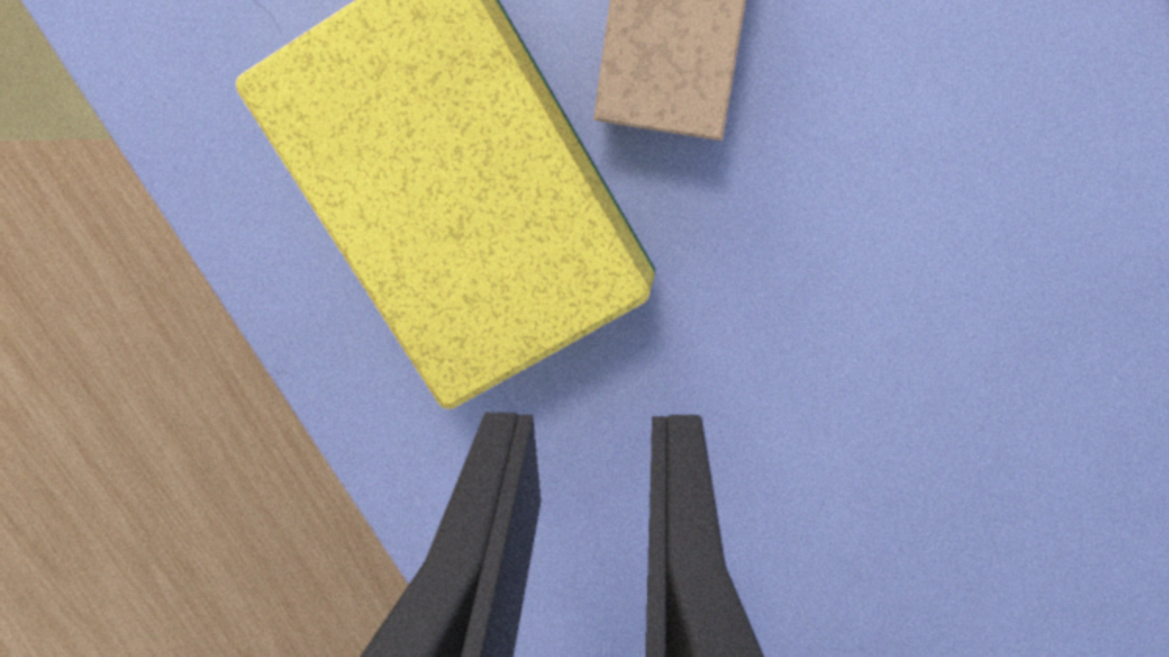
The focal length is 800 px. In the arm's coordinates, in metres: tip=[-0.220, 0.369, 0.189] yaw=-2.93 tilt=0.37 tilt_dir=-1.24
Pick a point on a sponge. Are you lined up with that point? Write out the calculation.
Sponge: at (449, 177)
Going straight down, the gripper lands at: (644, 303)
Error right in the picture ≈ -0.046 m
Error up in the picture ≈ 0.038 m
Picture right, in the arm's axes = (cos(yaw), sin(yaw)) = (cos(-2.93), sin(-2.93)) = (-0.978, -0.210)
Picture up, in the arm's axes = (-sin(yaw), cos(yaw)) = (0.210, -0.978)
Move = error right × picture right + error up × picture up = -0.046 × (-0.978, -0.210) + 0.038 × (0.210, -0.978) = (0.053, -0.028) m
Goal = tip + move = (-0.220, 0.369) + (0.053, -0.028) = (-0.167, 0.341) m
Length of the move = √(0.053² + (-0.028)²) = 0.060 m
Lined up (within 0.02 m)? 0.060 ≥ 0.02, so no
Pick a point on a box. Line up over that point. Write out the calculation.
Box: at (675, 17)
Going straight down, the gripper lands at: (644, 303)
Error right in the picture ≈ 0.008 m
Error up in the picture ≈ 0.077 m
Picture right, in the arm's axes = (cos(yaw), sin(yaw)) = (cos(-2.93), sin(-2.93)) = (-0.978, -0.210)
Picture up, in the arm's axes = (-sin(yaw), cos(yaw)) = (0.210, -0.978)
Move = error right × picture right + error up × picture up = 0.008 × (-0.978, -0.210) + 0.077 × (0.210, -0.978) = (0.008, -0.077) m
Goal = tip + move = (-0.220, 0.369) + (0.008, -0.077) = (-0.212, 0.292) m
Length of the move = √(0.008² + (-0.077)²) = 0.077 m
Already lined up (within 0.02 m)? 0.077 ≥ 0.02, so no
